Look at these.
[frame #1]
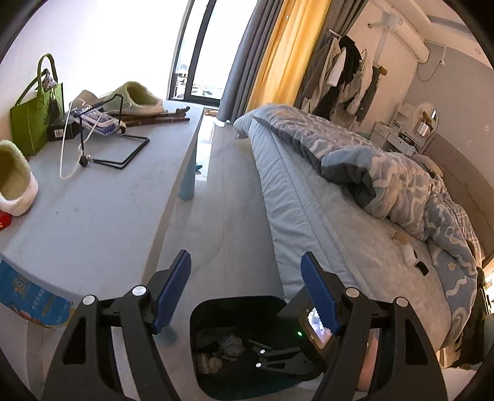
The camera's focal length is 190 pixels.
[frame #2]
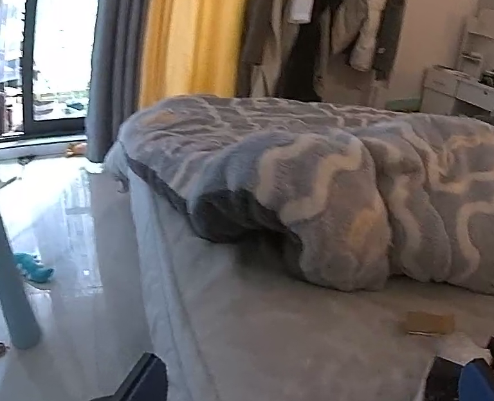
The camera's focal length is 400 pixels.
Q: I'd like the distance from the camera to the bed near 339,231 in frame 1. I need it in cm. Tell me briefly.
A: Roughly 37 cm from the viewpoint.
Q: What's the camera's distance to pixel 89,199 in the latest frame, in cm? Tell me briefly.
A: I'd estimate 154 cm.
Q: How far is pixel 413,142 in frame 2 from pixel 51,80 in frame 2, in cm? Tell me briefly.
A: Around 215 cm, point to point.
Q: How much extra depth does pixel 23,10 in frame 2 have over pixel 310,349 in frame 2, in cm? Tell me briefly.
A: About 144 cm further away.
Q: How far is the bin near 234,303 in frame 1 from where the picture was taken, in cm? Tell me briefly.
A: Approximately 37 cm.
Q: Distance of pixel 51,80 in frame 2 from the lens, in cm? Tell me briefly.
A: I'd say 202 cm.
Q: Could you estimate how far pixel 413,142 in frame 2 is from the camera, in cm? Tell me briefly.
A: Estimated at 47 cm.
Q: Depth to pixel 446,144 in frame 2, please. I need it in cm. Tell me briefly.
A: 49 cm or so.
